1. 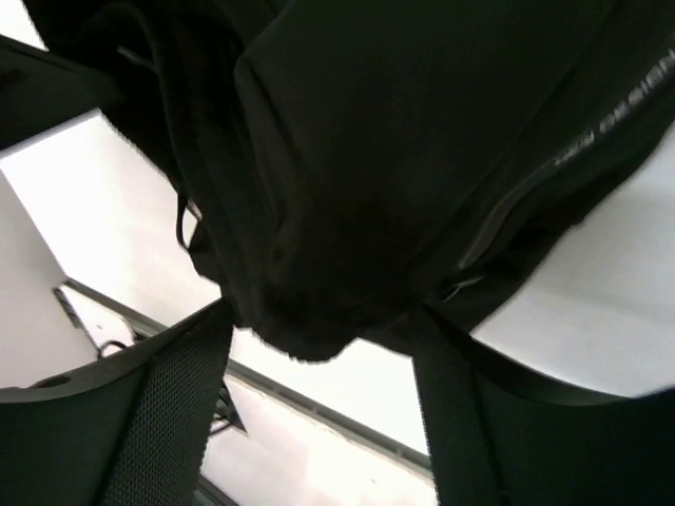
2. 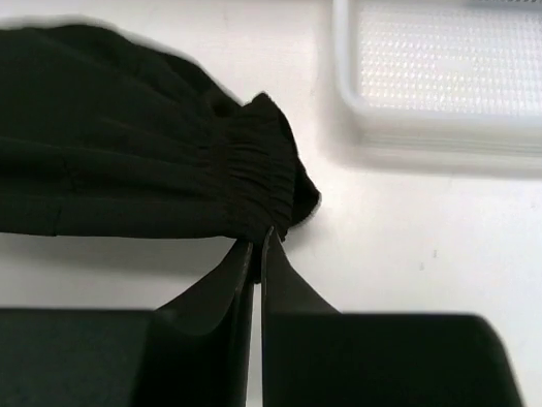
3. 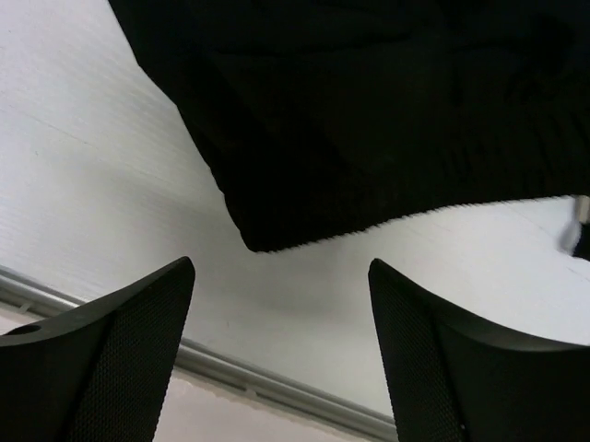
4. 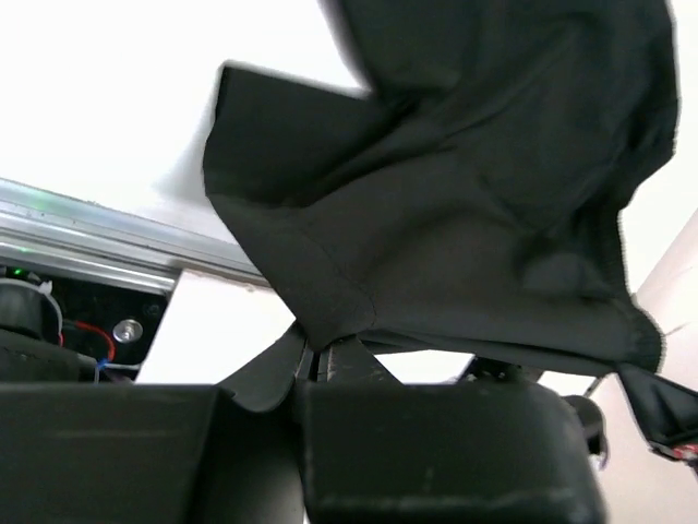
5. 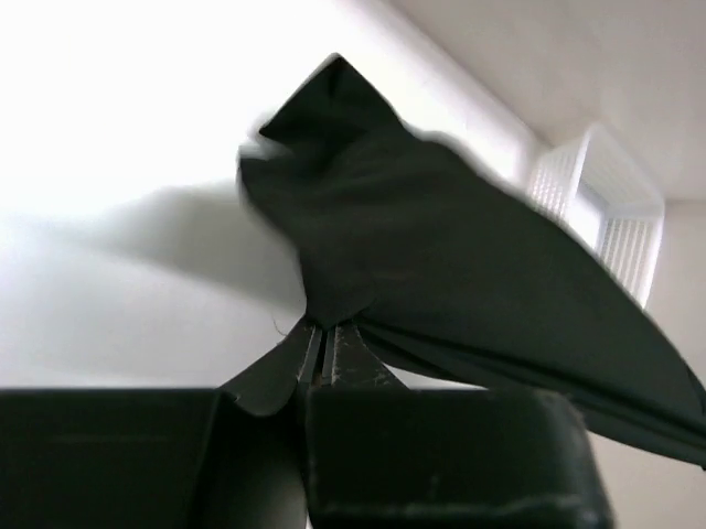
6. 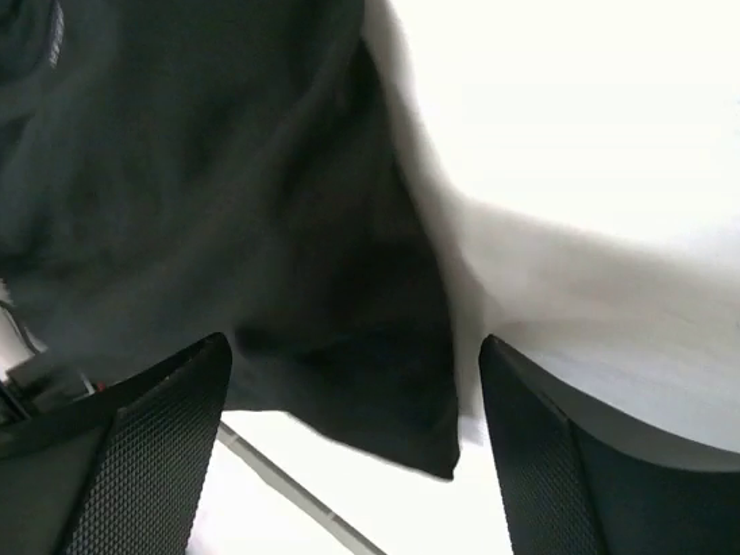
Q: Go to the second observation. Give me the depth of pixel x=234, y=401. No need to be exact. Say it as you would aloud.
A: three inches
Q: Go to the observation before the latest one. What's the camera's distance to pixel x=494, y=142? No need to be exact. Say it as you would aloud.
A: twenty-six inches
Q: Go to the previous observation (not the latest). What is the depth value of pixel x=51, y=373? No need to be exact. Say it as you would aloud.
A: fifteen inches
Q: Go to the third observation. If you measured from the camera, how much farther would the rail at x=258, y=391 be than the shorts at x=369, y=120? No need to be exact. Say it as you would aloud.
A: four inches
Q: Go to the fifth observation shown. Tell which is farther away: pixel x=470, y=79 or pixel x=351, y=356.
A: pixel x=470, y=79
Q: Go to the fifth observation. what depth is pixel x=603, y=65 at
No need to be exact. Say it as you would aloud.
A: twenty-one inches
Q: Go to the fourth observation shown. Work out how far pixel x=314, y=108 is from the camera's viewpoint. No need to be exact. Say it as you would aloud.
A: twelve inches
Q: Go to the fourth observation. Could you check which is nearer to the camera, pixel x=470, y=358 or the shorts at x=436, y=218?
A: the shorts at x=436, y=218
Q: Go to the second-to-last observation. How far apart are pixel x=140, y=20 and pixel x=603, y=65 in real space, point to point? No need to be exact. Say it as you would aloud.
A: twenty-one inches
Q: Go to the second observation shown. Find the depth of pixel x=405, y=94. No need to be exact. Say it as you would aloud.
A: twenty inches
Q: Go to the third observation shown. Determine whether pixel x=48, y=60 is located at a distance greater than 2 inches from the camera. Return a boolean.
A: true
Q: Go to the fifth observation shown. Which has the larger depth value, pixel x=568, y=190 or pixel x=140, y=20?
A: pixel x=568, y=190
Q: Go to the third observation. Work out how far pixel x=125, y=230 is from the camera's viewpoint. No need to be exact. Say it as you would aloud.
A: seven inches
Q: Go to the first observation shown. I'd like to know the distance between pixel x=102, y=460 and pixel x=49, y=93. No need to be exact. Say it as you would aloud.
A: six inches
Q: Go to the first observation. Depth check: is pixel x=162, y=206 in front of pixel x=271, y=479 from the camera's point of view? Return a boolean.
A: true
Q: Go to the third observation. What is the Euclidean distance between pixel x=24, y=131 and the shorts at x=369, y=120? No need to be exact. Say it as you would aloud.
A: six inches
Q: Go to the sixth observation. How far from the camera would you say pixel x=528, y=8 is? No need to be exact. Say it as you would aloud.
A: four inches
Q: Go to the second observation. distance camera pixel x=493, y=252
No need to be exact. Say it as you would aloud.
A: nineteen inches
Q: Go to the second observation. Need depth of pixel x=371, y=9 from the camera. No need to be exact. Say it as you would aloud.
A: twenty-two inches
